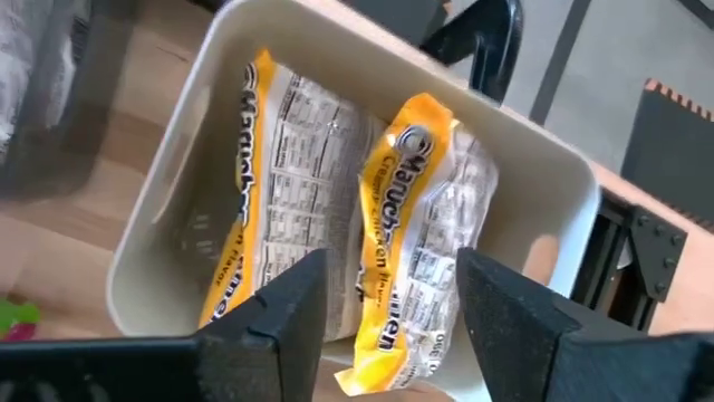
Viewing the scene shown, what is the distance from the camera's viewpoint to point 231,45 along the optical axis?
14.5cm

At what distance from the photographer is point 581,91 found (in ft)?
4.518

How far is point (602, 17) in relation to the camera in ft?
4.590

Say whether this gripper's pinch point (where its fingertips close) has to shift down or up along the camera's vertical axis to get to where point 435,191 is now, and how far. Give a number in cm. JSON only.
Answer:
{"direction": "up", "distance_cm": 2.4}

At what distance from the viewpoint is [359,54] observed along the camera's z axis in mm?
156

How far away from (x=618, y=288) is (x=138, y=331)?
325 millimetres

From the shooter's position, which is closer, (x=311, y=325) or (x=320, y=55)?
(x=311, y=325)

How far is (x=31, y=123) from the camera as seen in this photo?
12.0 cm

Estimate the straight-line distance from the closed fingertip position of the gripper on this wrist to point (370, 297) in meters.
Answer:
0.051

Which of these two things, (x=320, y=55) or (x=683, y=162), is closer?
(x=320, y=55)

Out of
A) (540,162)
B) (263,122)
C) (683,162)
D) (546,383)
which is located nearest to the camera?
(546,383)

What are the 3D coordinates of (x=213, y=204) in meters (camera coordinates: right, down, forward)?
(-0.085, 0.000, 0.205)

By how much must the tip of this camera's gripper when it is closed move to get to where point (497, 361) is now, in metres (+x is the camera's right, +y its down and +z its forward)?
(0.019, 0.017, -0.027)

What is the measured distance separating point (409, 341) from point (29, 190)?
0.660 feet

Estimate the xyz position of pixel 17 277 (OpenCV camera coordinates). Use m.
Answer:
(-0.175, 0.037, 0.181)

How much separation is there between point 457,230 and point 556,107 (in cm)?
140.9

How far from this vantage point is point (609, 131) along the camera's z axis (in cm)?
142.7

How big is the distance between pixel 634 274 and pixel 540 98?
1204 millimetres

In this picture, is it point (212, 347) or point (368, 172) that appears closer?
point (212, 347)

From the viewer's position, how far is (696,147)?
1570 mm

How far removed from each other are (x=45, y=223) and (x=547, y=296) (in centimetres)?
22.9

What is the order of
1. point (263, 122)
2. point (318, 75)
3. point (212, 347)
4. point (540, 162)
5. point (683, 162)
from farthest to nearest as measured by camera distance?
point (683, 162) → point (540, 162) → point (318, 75) → point (263, 122) → point (212, 347)

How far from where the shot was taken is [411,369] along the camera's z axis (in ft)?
0.507

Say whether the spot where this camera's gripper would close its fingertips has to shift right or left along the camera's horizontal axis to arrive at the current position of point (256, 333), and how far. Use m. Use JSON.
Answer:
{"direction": "left", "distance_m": 0.028}

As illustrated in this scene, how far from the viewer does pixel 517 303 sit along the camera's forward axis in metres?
0.072

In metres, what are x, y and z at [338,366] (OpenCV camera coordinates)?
(-0.017, 0.105, 0.233)

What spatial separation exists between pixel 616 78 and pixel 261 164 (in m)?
1.725
